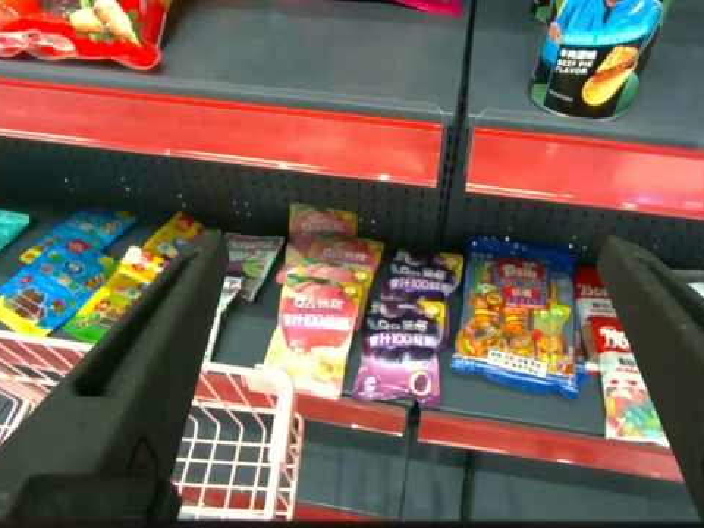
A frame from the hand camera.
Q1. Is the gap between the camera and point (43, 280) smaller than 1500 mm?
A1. Yes

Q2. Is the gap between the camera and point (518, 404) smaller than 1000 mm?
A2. Yes

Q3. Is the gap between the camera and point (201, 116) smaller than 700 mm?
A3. Yes

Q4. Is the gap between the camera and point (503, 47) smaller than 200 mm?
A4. No

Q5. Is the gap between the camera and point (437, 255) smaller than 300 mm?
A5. No

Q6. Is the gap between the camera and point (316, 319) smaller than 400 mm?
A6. No

